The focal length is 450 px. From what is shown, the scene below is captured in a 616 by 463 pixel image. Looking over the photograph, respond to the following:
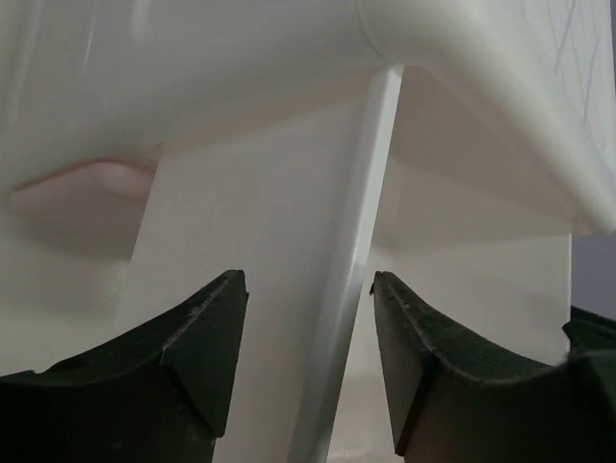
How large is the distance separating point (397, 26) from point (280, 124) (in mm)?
56

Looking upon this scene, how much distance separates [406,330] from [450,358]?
0.019 metres

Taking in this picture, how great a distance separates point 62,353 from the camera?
1.586 feet

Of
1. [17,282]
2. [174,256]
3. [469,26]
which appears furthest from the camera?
[17,282]

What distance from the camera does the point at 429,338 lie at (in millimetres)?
86

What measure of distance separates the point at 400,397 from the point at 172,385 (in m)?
0.048

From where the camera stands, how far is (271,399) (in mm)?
147

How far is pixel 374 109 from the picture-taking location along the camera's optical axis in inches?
5.70

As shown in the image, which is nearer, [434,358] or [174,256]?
[434,358]

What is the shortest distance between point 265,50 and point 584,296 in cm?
77.6

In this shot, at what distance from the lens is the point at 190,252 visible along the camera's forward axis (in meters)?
0.188

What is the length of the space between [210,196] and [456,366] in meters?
0.139

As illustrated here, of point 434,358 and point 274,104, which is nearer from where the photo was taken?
point 434,358

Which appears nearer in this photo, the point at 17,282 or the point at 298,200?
the point at 298,200

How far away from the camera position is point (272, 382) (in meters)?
0.148

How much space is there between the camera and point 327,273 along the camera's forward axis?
0.143m

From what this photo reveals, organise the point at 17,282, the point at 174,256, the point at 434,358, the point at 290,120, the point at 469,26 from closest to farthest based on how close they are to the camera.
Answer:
1. the point at 434,358
2. the point at 469,26
3. the point at 290,120
4. the point at 174,256
5. the point at 17,282

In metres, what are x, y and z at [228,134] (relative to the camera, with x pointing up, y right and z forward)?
(0.040, -0.033, 0.187)

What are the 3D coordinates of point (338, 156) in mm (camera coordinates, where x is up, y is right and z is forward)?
(25, 10, 149)

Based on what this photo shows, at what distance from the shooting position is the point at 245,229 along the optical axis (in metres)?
0.171

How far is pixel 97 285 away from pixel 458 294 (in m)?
0.392

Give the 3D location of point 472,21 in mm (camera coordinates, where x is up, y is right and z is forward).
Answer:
(67, 52, 139)

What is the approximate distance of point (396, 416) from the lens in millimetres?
103
